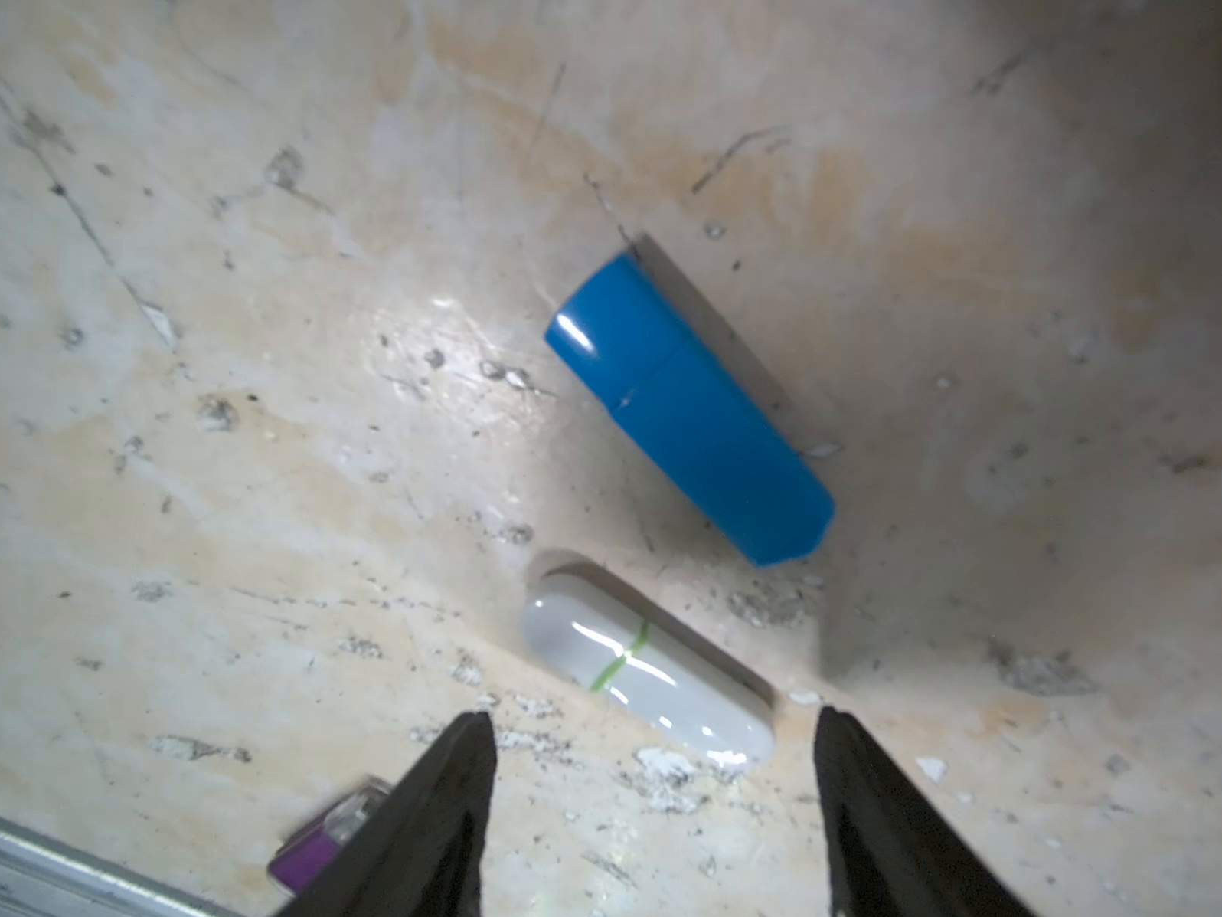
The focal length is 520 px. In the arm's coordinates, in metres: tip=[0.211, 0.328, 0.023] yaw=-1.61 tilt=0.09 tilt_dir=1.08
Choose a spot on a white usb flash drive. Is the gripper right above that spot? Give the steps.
White usb flash drive: pixel (645, 663)
Spot straight below the gripper: (637, 707)
Offset right in the image: about 0.001 m
Offset up in the image: about 0.012 m
Image right, in the arm's axes = (cos(yaw), sin(yaw)) = (cos(-1.61), sin(-1.61)) = (-0.039, -0.999)
Image up, in the arm's axes = (-sin(yaw), cos(yaw)) = (0.999, -0.039)
Move = offset right * image right + offset up * image up = 0.001 * (-0.039, -0.999) + 0.012 * (0.999, -0.039) = (0.012, -0.001) m
Target = tip + move = (0.211, 0.328) + (0.012, -0.001) = (0.223, 0.327) m
Distance to move = sqrt(0.012^2 + (-0.001)^2) = 0.012 m
Lined up (within 0.02 m)? 0.012 < 0.02, so yes
